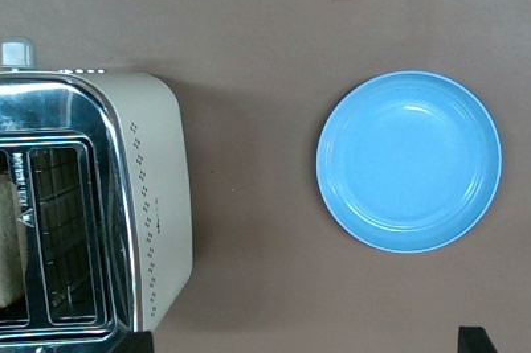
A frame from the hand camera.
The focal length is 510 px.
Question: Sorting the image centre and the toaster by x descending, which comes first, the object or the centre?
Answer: the centre

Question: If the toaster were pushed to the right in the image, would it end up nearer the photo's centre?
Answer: yes

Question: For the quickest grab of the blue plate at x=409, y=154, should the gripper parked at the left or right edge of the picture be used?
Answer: right

